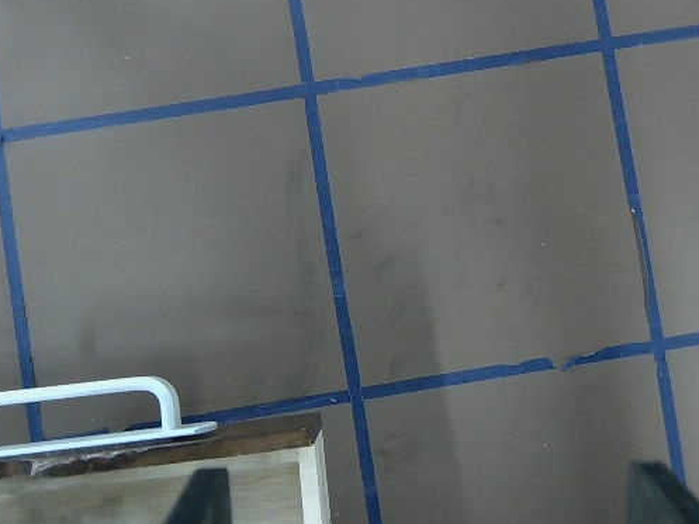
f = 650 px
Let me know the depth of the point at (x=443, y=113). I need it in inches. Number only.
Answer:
19.8
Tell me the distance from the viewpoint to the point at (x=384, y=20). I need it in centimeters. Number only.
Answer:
50.5
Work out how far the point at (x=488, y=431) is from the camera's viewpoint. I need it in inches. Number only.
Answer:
19.9
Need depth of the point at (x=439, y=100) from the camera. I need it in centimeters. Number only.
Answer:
50.4
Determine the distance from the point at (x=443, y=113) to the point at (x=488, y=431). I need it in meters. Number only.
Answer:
0.252
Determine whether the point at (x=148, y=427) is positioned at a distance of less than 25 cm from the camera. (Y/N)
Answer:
N
